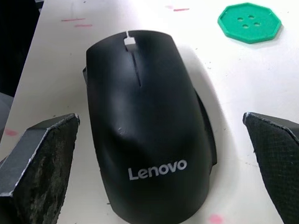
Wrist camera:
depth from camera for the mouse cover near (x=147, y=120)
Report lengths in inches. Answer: About 4.6in from the camera.
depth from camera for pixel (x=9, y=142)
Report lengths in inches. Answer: About 5.8in from the camera.
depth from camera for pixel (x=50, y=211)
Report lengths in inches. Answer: About 2.7in from the camera.
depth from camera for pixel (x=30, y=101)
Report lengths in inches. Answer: About 6.5in from the camera.
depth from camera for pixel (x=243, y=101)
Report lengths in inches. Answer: About 6.2in from the camera.
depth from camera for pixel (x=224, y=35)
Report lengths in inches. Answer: About 7.6in from the camera.
